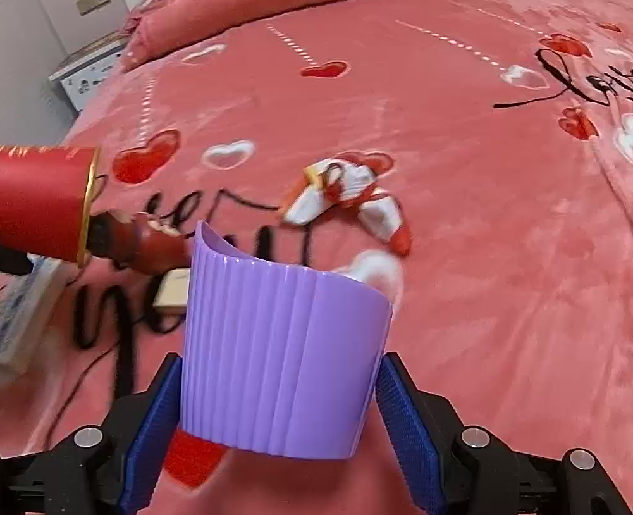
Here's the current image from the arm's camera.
**Work out how much farther the pink heart-patterned blanket at (530,277) lies from the camera than the surface at (260,385) does. Measure in inches. Round it.**
4

**how far away is the purple ribbed cup at (284,359) from the camera in this shot
Measure in inches. Round it.**
4

**What depth would a depth sensor at the camera report for the surface at (14,386)? Measure in inches. Round it.**
8

**Please report the distance between the lens and the nightstand at (87,68). Measure in inches. Round it.**
50

**Compared to the surface at (264,427), how much farther from the lens is the surface at (363,248)? Measure in inches. Round it.**
6

**So how far away from us is the surface at (410,93) in this picture? Measure in inches. Round it.**
14

**Determine whether the surface at (479,341) is positioned at a distance of less than 3.1 inches from the camera.**
no

**In this picture, how far from the camera is the surface at (186,80)? Measure in inches. Round it.**
20

